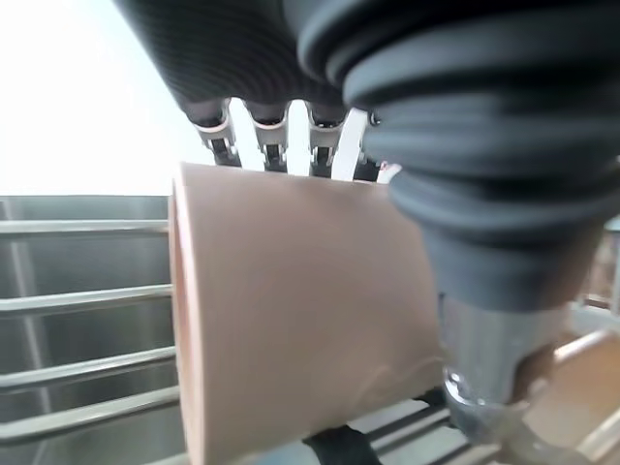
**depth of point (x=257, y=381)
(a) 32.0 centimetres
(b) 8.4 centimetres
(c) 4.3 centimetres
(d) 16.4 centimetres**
(b)

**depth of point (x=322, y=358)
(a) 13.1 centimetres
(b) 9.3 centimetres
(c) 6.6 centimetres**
(b)

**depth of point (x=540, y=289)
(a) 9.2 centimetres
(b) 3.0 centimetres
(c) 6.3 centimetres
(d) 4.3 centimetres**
(c)

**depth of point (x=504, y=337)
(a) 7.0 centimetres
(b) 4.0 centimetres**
(a)

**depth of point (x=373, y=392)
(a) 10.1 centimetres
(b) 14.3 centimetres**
(a)

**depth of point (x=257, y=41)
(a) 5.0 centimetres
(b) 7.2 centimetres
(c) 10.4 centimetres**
(b)

